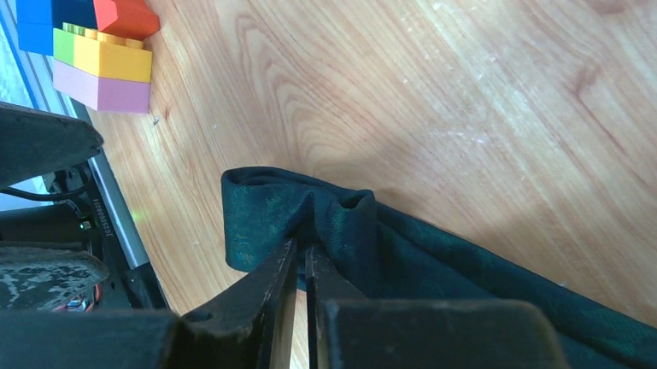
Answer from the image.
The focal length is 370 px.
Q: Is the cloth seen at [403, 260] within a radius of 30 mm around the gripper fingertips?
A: no
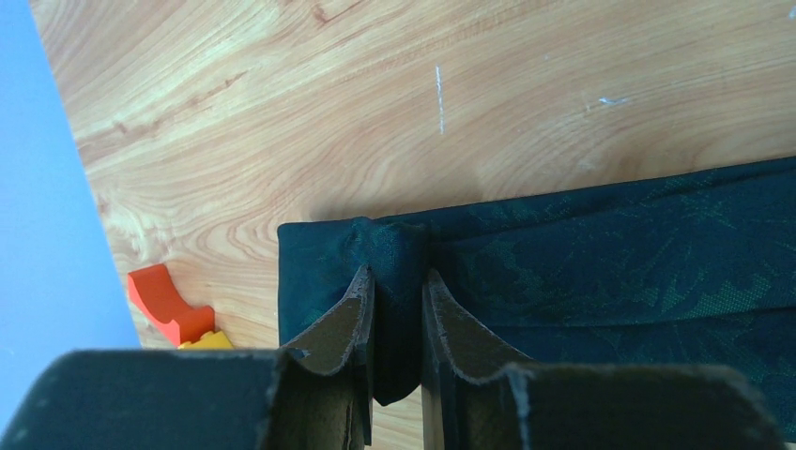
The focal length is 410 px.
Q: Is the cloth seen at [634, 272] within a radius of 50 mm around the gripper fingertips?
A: no
